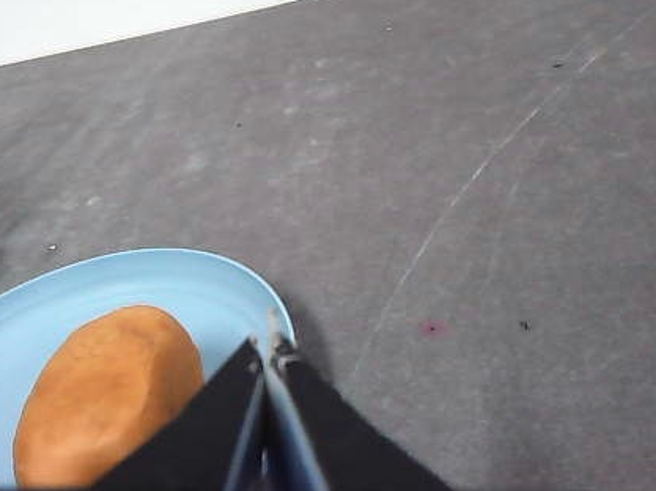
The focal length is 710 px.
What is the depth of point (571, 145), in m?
0.39
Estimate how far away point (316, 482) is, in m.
0.08
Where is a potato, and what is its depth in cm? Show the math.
Position in the image: (123, 375)
Opposite edges: (15, 465), (181, 326)
Apparent span = sqrt((181 - 15)^2 + (465 - 326)^2) = 217 px
Real span: about 7.6 cm
Depth = focal length * real span / apparent span = 710 * 7.6 / 217 = 24.9 cm
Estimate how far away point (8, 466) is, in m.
0.29
